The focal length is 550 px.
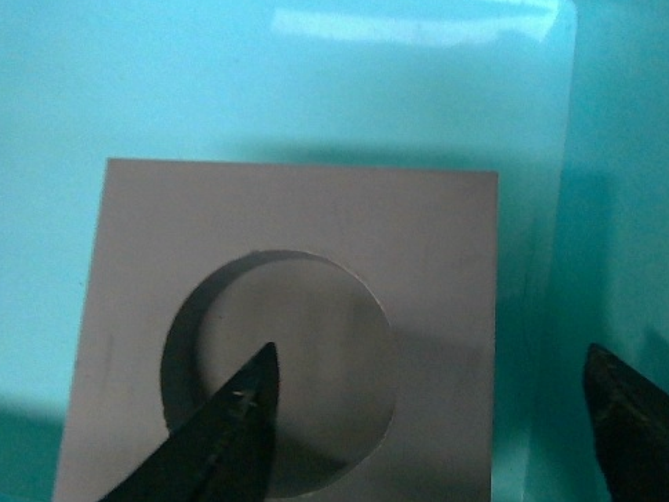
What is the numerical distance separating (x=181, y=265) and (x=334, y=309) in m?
0.035

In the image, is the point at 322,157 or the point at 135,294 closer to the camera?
the point at 135,294

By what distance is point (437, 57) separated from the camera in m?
0.206

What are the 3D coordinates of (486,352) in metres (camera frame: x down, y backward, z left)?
(0.021, -0.111, -0.031)

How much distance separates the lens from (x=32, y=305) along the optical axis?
0.697 feet

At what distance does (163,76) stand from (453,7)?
118 mm

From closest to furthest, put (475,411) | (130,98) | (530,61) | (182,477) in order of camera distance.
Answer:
1. (182,477)
2. (475,411)
3. (530,61)
4. (130,98)

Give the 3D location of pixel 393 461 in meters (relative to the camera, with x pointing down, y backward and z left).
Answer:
(0.042, -0.110, -0.012)

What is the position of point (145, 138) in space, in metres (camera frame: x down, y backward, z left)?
(-0.044, -0.218, 0.073)

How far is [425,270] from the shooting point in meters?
0.115

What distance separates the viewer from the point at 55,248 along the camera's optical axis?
0.705 ft

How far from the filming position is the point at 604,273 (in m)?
0.139

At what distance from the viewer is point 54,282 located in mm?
213

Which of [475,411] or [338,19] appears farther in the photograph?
[338,19]

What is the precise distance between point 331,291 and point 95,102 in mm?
152

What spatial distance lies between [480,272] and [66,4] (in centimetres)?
21.5

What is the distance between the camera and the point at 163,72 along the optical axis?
22.2cm

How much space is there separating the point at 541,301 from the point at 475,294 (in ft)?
0.281

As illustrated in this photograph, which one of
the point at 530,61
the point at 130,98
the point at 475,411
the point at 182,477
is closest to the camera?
the point at 182,477

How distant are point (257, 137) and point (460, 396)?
0.136 m

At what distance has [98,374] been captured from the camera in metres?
0.123

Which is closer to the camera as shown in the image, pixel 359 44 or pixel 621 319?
pixel 621 319

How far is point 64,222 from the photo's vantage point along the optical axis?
216mm
